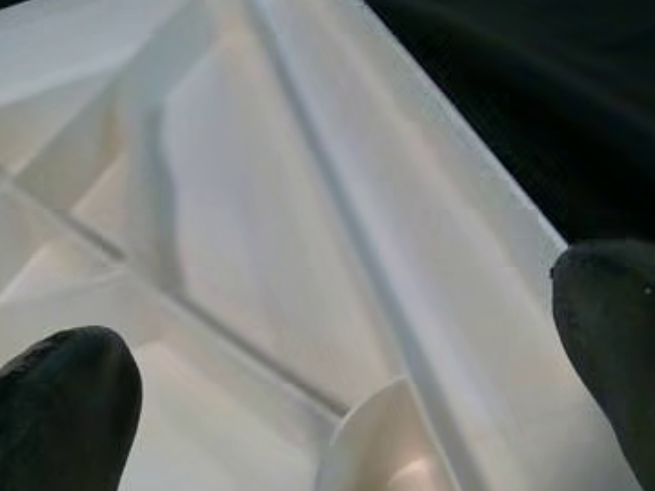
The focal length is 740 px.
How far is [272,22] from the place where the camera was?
42.5 centimetres

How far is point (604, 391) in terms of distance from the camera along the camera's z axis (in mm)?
93

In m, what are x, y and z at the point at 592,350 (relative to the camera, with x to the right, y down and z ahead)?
(0.033, 0.013, 0.094)

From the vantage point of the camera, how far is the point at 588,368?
0.097m

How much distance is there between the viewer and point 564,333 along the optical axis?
0.337 ft

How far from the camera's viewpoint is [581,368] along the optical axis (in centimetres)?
9.9

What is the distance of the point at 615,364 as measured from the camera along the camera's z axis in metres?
0.088

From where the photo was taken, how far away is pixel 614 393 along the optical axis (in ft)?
0.296

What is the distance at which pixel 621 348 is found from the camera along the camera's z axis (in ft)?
0.283

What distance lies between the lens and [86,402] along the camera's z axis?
0.083 meters
